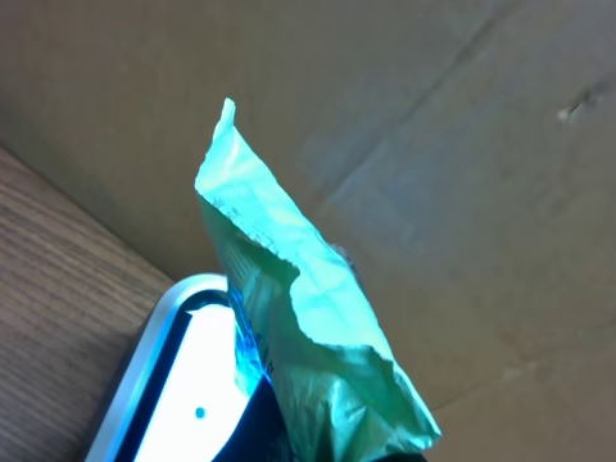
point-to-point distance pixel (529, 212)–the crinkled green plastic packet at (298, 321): 15 cm
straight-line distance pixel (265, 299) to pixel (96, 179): 22 cm
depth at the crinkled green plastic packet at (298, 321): 7 cm
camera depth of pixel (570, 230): 17 cm
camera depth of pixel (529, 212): 18 cm
